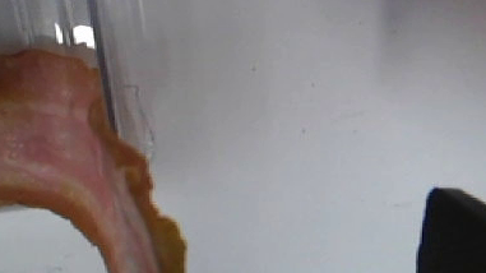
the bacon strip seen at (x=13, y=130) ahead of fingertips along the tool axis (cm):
5
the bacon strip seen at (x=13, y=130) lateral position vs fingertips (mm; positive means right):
-42
